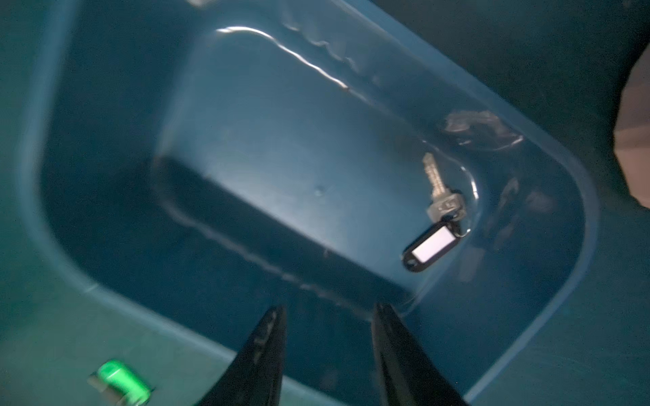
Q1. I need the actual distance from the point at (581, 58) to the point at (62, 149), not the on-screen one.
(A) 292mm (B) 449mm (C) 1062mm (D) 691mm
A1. A

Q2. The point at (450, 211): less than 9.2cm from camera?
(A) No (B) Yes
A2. A

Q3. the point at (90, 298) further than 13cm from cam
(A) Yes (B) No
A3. A

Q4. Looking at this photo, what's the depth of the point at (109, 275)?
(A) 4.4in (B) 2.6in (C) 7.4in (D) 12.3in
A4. A

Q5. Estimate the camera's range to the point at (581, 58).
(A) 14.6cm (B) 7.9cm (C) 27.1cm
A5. A

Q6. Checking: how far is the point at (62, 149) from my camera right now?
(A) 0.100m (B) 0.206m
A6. A

